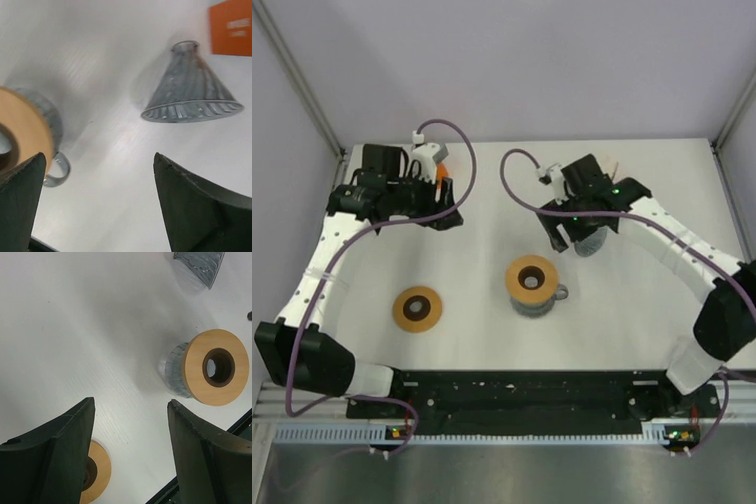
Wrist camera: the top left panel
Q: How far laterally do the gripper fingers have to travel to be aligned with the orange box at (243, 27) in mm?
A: Right by 133 mm.
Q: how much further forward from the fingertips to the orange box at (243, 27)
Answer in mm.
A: 117 mm.
